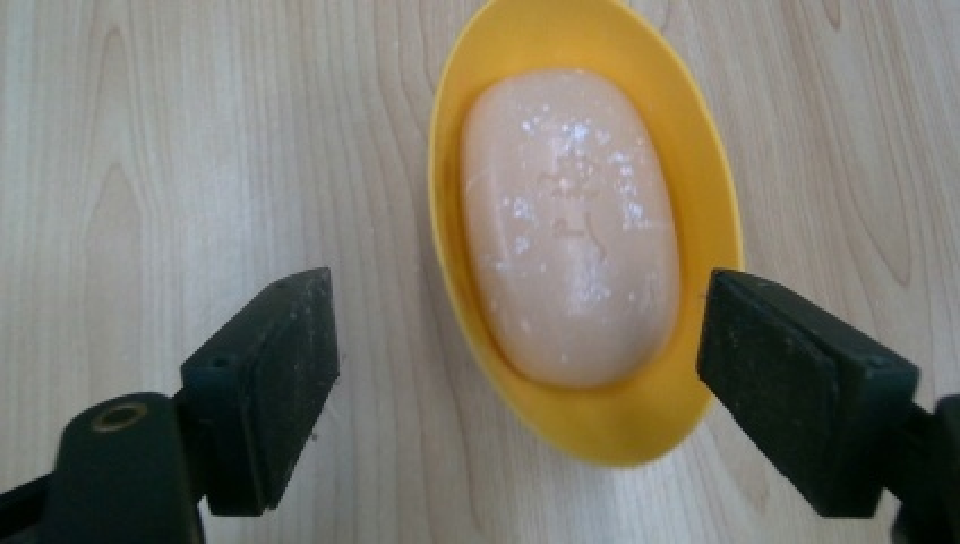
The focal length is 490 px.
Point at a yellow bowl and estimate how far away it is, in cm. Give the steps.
Location: (619, 425)
Edge pixels: (436, 244), (736, 217)
Size in the image = sqrt((736 - 436)^2 + (244 - 217)^2) = 301 px
True size: about 8.1 cm
Distance from the camera = focal length * true size / size in the image = 490 * 8.1 / 301 = 13.2 cm
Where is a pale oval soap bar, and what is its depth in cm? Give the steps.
Location: (571, 239)
Edge pixels: (538, 71), (600, 384)
Size in the image = sqrt((600 - 538)^2 + (384 - 71)^2) = 319 px
True size: about 8.9 cm
Distance from the camera = focal length * true size / size in the image = 490 * 8.9 / 319 = 13.7 cm
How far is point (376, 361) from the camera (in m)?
0.176
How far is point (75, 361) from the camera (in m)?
0.183
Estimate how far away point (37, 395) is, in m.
0.182
